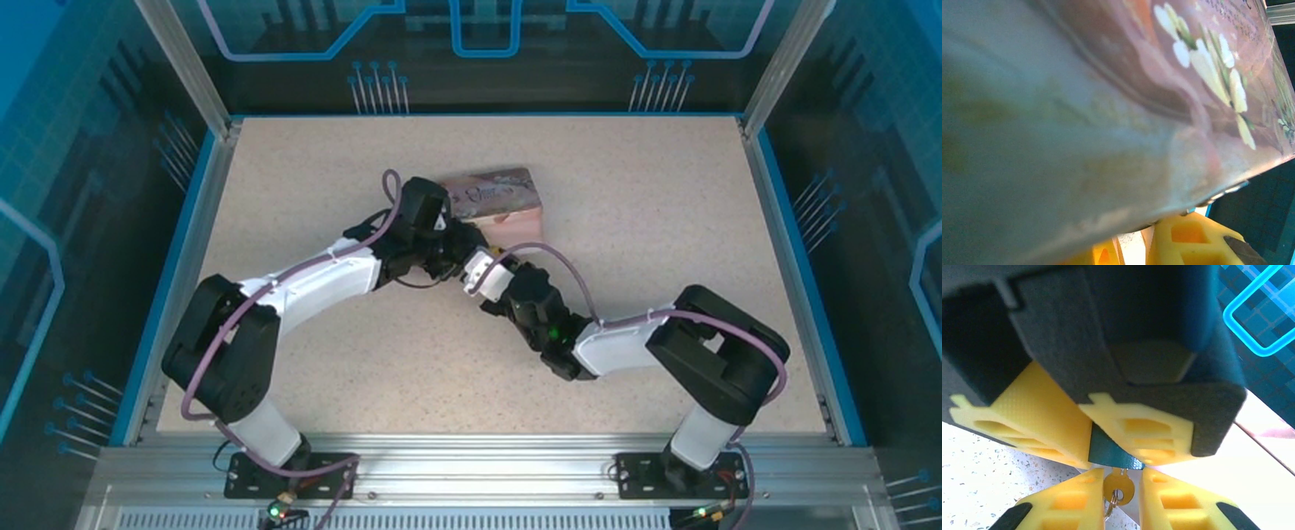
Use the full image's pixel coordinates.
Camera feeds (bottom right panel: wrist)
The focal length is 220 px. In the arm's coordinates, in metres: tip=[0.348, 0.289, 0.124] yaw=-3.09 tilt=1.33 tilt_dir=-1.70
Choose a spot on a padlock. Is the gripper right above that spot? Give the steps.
Padlock: at (1113, 458)
Spot straight below the gripper: (1122, 479)
Offset right in the image ≈ -0.014 m
Offset up in the image ≈ -0.002 m
Image right, in the arm's axes = (cos(yaw), sin(yaw)) = (cos(-3.09), sin(-3.09)) = (-0.999, -0.052)
Image up, in the arm's axes = (-sin(yaw), cos(yaw)) = (0.052, -0.999)
Move = offset right × image right + offset up × image up = -0.014 × (-0.999, -0.052) + (-0.002) × (0.052, -0.999) = (0.014, 0.003) m
Goal = tip + move = (0.348, 0.289) + (0.014, 0.003) = (0.362, 0.292) m
Distance to move = √(0.014² + 0.003²) = 0.014 m
Lined up (within 0.02 m)? 0.014 < 0.02, so yes
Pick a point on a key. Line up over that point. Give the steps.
Key: at (1119, 487)
Spot straight below the gripper: (1122, 479)
Offset right in the image ≈ -0.004 m
Offset up in the image ≈ -0.006 m
Image right, in the arm's axes = (cos(yaw), sin(yaw)) = (cos(-3.09), sin(-3.09)) = (-0.999, -0.052)
Image up, in the arm's axes = (-sin(yaw), cos(yaw)) = (0.052, -0.999)
Move = offset right × image right + offset up × image up = -0.004 × (-0.999, -0.052) + (-0.006) × (0.052, -0.999) = (0.004, 0.006) m
Goal = tip + move = (0.348, 0.289) + (0.004, 0.006) = (0.352, 0.295) m
Distance to move = √(0.004² + 0.006²) = 0.007 m
Lined up already (within 0.02 m)? 0.007 < 0.02, so yes
